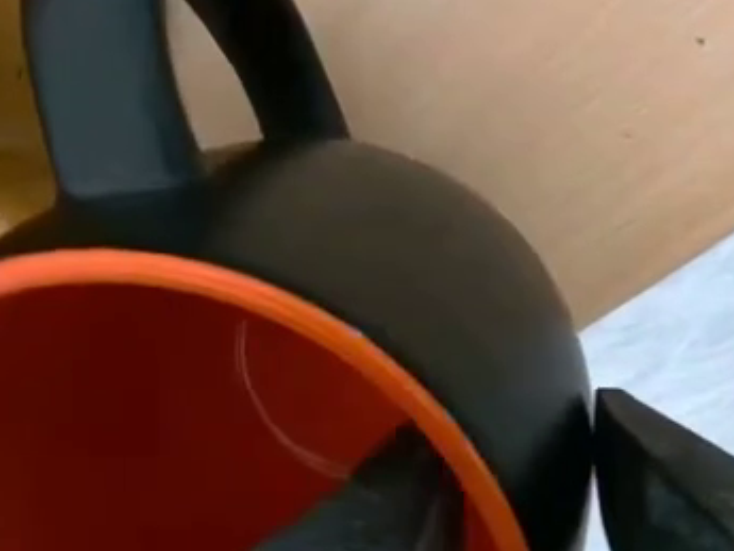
Operator: hmm, the mug @ <267, 298>... left of my hand or right?
Robot: left
Operator: On the wrist camera, does the arm need to shift up or down to be pointed dead at the mug @ <267, 298>?
Robot: up
